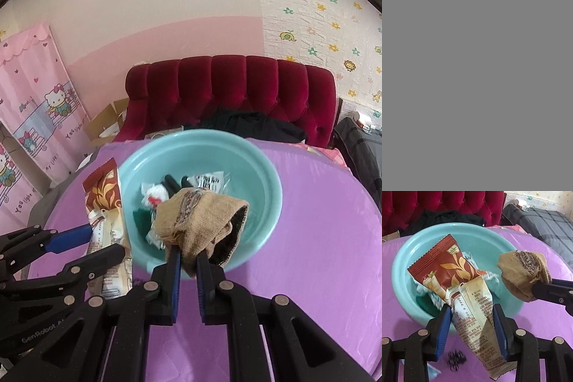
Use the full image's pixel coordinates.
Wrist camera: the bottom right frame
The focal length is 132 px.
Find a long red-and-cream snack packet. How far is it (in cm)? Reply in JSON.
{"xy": [451, 273], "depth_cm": 11.4}
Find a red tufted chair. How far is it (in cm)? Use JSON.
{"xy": [430, 196], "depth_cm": 79.2}
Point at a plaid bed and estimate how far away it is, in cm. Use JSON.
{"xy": [569, 232], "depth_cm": 119.4}
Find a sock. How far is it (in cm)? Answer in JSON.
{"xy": [522, 273], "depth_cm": 13.7}
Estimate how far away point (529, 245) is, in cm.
46.1
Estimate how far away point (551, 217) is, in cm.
128.9
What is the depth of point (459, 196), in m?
0.87
